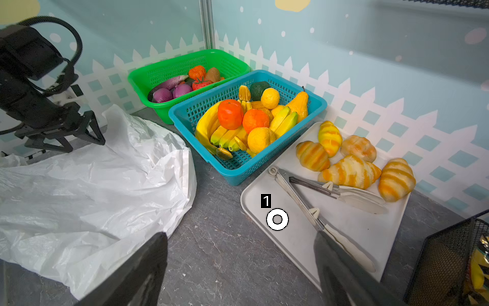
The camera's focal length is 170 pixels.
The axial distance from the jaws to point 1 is 7.6 inches.
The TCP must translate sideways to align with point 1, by 3.2 inches to the right.
